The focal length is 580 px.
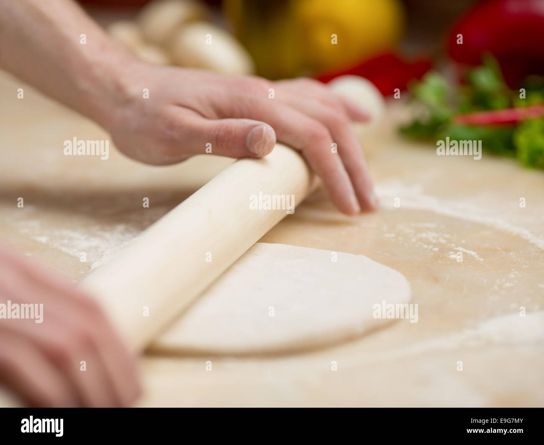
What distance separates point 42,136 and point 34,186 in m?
0.45

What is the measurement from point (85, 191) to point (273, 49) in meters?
1.40

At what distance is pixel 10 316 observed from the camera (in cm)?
84

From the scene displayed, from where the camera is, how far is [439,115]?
7.16 ft

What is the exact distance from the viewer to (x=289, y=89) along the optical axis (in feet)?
5.53

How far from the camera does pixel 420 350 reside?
1.06m

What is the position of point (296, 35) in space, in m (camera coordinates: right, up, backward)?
(0.12, 0.91, -2.86)

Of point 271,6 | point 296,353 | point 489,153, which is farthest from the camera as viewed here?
point 271,6

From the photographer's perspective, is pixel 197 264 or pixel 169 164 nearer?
pixel 197 264

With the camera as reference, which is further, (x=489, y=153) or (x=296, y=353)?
(x=489, y=153)

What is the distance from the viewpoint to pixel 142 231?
5.01 ft

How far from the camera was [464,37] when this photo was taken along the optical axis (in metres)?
2.52

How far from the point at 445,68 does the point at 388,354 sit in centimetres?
261

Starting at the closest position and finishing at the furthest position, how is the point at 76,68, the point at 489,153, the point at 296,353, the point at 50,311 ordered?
the point at 50,311, the point at 296,353, the point at 76,68, the point at 489,153

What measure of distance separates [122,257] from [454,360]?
0.62 metres

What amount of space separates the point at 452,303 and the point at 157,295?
0.60 m

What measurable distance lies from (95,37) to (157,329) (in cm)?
100

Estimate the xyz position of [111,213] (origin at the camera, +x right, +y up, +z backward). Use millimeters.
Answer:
(-455, 25, -1647)

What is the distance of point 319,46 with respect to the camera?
2.90 meters

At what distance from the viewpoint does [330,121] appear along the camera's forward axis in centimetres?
159

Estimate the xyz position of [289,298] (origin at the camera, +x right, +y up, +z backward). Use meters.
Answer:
(0.03, -0.15, -1.15)

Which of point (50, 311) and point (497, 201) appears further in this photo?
point (497, 201)

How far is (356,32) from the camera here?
2.88 metres
